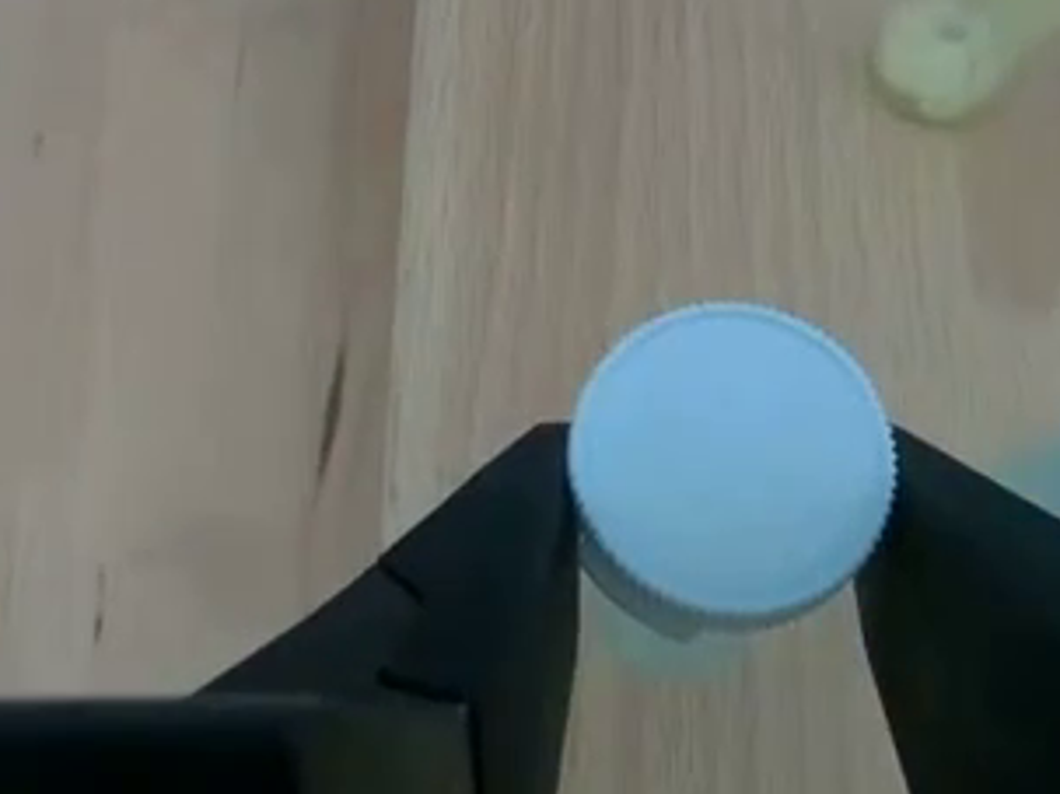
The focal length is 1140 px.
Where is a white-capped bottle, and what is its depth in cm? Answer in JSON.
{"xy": [725, 466], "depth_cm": 9.1}
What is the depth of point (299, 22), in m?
0.24
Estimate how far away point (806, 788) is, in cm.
15.5
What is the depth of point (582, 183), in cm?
18.4
